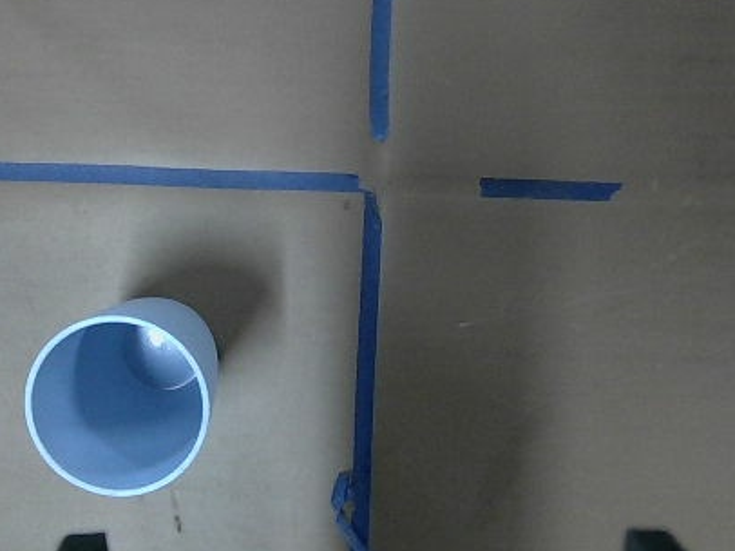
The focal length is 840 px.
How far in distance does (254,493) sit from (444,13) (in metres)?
0.280

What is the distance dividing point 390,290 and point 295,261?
2.09 inches

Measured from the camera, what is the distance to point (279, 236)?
44.7cm

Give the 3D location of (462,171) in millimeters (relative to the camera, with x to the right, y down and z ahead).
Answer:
(50, -55, 445)

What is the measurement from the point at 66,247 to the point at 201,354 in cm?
11.7

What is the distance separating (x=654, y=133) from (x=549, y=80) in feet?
0.202

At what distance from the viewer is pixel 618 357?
46.6 centimetres

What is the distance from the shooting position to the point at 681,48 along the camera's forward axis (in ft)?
1.439

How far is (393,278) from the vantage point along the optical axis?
1.488ft

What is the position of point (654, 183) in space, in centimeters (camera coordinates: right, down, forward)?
(15.0, -4.8, 45.0)

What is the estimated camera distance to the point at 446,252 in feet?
1.484

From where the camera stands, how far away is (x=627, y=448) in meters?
0.475

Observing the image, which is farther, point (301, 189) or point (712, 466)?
point (712, 466)

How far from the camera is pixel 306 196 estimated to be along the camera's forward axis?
0.443 metres

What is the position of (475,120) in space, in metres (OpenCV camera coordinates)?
(0.056, -0.081, 0.440)

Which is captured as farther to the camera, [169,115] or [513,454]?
[513,454]

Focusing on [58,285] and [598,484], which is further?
[598,484]

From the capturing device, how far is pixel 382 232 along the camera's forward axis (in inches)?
17.67

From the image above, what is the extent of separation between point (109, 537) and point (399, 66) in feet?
1.006

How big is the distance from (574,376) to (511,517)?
0.286 feet

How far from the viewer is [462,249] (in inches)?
17.80
